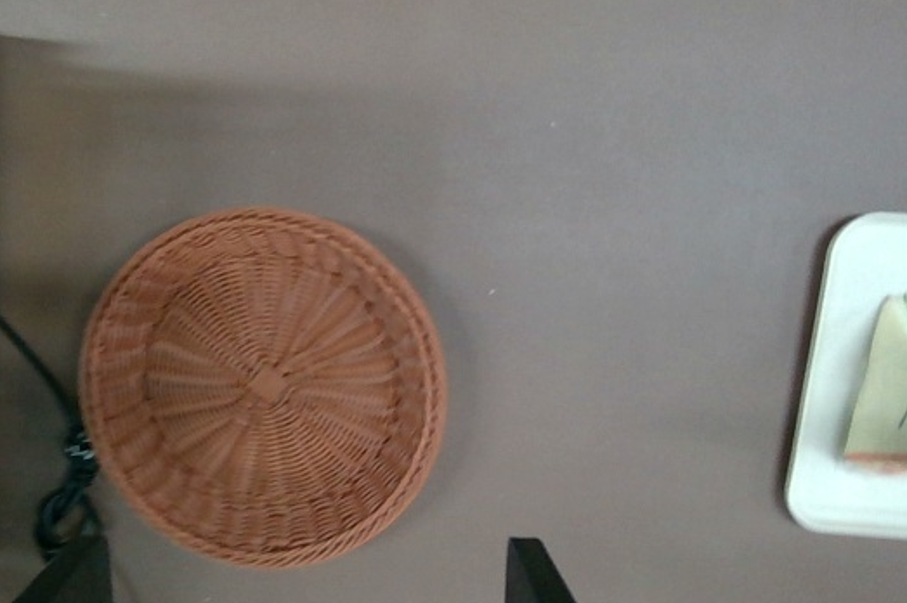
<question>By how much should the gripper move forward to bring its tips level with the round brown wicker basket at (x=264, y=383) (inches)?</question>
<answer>15.8</answer>
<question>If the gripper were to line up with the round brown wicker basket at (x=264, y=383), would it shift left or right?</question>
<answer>left</answer>
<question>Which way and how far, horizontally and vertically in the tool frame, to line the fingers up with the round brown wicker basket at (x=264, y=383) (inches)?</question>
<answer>2.7 left, 2.3 down</answer>
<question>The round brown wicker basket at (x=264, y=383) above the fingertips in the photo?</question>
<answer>yes</answer>
